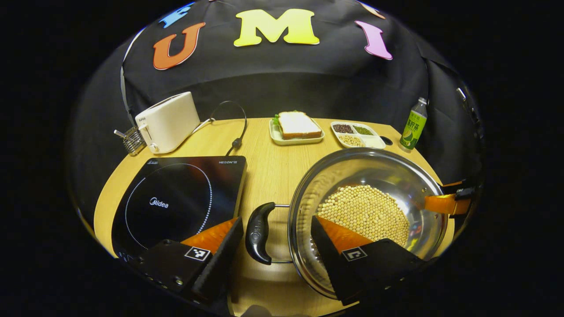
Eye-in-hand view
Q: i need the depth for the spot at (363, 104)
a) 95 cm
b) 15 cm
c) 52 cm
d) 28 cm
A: c
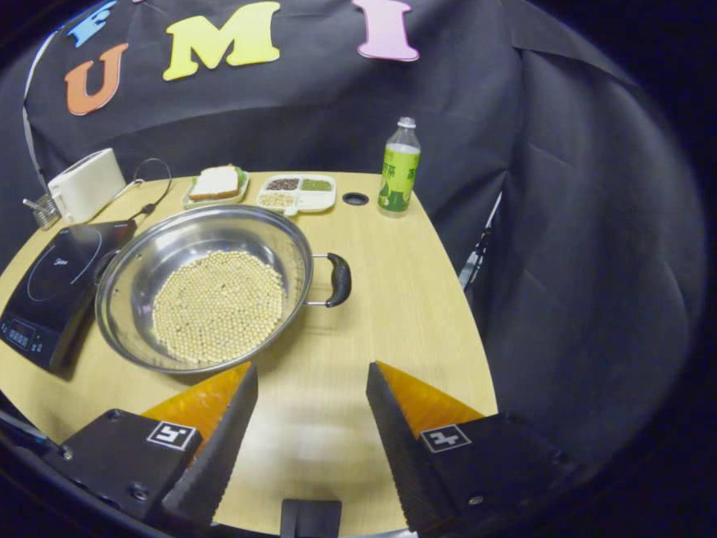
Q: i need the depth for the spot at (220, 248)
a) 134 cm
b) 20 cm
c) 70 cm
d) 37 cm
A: d
